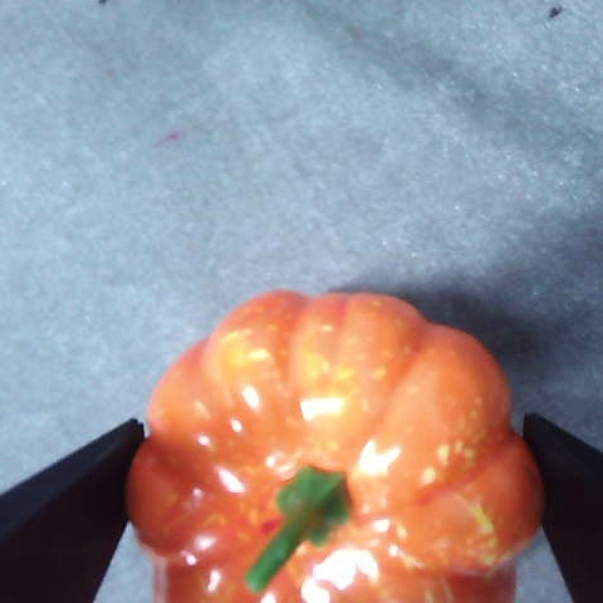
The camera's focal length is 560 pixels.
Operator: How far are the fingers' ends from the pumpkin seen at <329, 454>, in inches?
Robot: 1 in.
